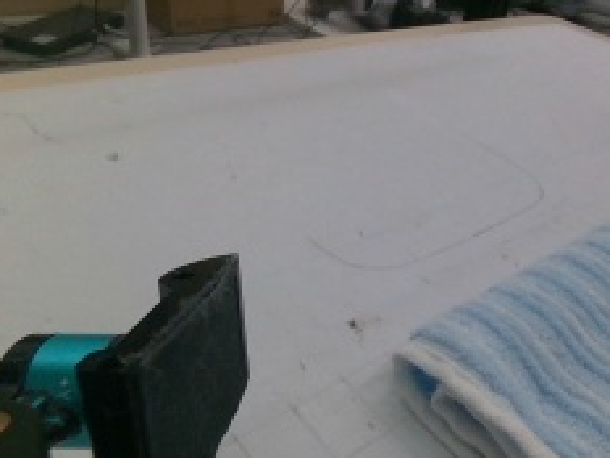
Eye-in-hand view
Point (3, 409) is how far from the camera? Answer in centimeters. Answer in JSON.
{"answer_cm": 6.6}

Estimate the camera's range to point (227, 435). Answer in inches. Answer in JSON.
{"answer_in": 6.5}

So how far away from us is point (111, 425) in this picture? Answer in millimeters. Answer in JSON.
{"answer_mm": 69}

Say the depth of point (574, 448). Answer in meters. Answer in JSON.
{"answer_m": 0.154}

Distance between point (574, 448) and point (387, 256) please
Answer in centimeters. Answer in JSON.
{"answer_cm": 11.1}

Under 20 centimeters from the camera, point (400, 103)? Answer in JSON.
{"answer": false}

